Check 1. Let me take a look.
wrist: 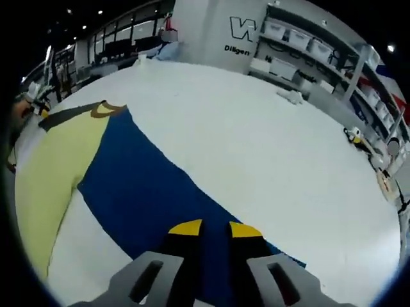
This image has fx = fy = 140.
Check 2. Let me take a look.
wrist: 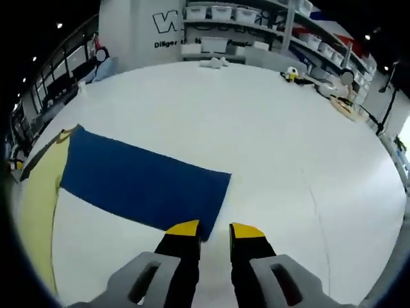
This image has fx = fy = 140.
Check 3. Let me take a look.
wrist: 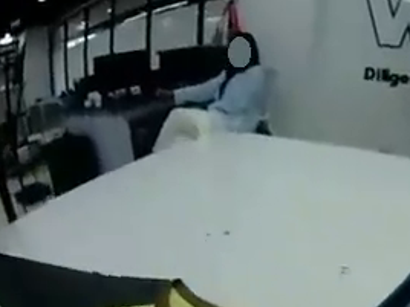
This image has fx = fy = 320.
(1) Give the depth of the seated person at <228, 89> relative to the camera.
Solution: 231.0 cm
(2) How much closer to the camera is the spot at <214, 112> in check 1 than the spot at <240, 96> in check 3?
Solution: 194.2 cm
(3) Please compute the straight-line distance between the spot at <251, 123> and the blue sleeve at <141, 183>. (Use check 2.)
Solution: 21.9 cm
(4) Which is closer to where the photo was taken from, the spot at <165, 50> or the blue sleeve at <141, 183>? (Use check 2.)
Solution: the blue sleeve at <141, 183>
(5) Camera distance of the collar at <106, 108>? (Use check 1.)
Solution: 25.6 cm
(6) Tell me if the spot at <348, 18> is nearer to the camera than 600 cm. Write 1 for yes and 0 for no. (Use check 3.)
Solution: 1
